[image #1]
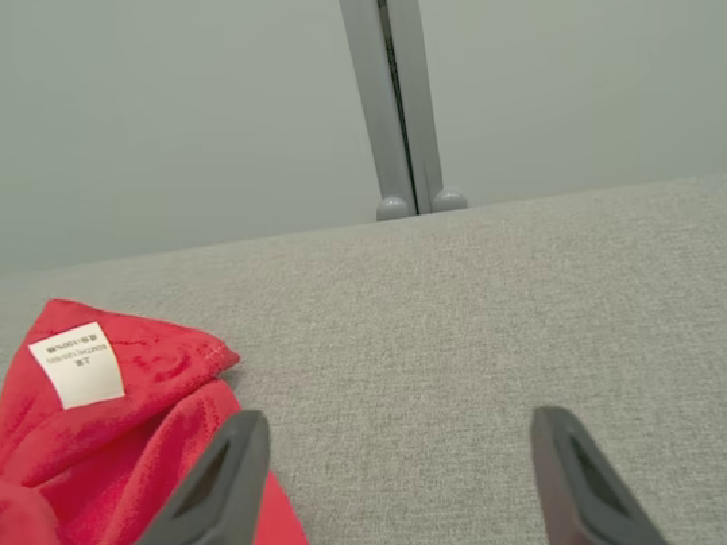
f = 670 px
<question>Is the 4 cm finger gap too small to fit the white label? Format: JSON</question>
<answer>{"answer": false}</answer>
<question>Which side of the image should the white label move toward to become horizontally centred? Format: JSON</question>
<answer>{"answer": "right"}</answer>
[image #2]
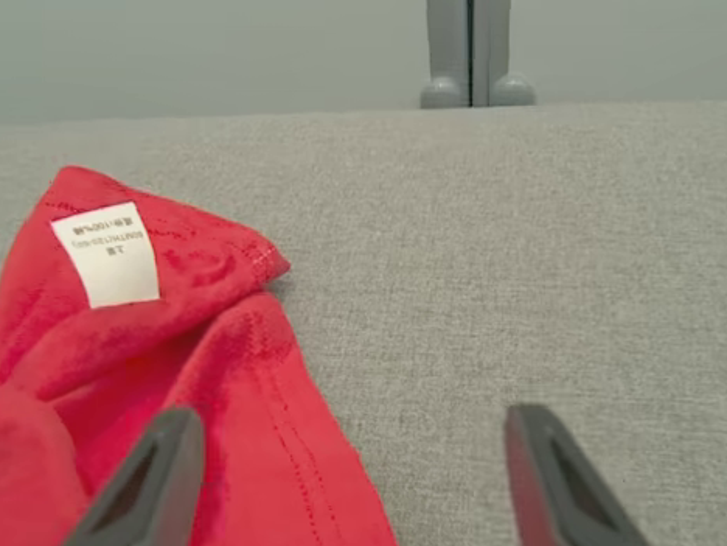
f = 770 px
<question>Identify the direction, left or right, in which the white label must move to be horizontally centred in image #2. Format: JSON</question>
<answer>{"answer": "right"}</answer>
